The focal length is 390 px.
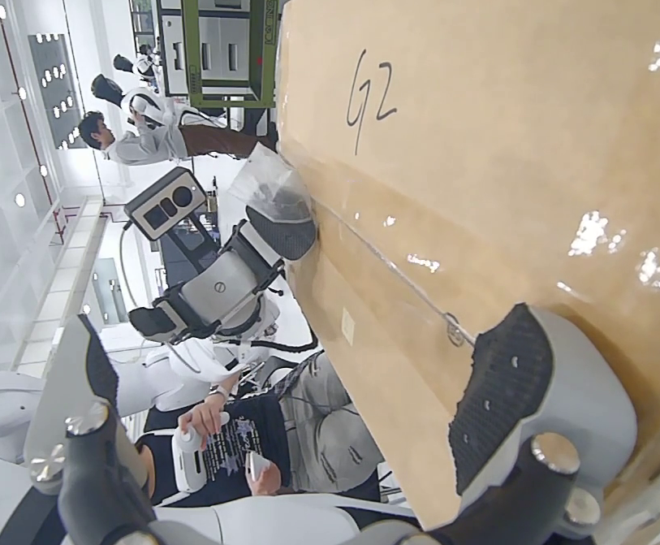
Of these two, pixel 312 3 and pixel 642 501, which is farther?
pixel 312 3

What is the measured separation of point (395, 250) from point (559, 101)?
88mm

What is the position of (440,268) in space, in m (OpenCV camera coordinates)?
(0.037, -0.001, 0.137)

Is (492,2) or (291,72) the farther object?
(291,72)

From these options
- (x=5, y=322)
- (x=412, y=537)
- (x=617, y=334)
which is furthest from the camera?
(x=5, y=322)

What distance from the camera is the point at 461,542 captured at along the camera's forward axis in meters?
0.057

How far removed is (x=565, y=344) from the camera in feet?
0.256

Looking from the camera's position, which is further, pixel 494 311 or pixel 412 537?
pixel 494 311

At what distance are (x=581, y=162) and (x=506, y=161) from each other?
0.022 m

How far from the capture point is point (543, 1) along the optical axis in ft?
0.288

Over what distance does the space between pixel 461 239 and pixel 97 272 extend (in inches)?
263.52

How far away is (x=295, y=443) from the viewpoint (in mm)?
1079

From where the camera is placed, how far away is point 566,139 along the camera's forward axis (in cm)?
8.6

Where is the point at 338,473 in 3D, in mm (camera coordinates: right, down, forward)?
(20, 538, 1001)

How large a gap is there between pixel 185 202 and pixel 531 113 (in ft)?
0.968

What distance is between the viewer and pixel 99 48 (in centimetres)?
557.2

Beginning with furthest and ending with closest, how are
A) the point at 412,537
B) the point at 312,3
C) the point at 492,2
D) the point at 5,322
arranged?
the point at 5,322
the point at 312,3
the point at 492,2
the point at 412,537

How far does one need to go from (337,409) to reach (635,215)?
1057 mm

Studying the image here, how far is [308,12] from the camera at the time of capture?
0.228 m

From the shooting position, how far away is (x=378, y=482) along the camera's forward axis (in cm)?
107.4

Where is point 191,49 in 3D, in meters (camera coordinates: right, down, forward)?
(-0.601, -0.958, 1.649)

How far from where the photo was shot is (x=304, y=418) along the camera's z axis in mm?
1080

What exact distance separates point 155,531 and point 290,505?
53.6cm
